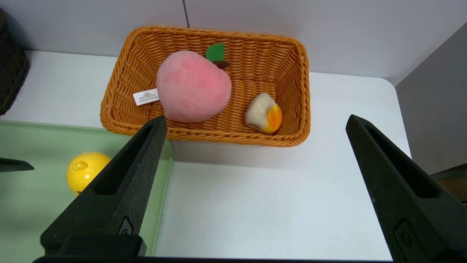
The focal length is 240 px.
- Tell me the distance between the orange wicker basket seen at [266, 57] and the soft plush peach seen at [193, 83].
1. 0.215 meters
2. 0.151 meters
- 2.
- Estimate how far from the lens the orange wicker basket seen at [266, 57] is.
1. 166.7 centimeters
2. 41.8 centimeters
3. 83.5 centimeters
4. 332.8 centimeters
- 2.
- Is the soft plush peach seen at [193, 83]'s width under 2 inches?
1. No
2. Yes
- 1.
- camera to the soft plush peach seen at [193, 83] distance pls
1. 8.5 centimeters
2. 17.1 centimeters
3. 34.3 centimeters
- 3.
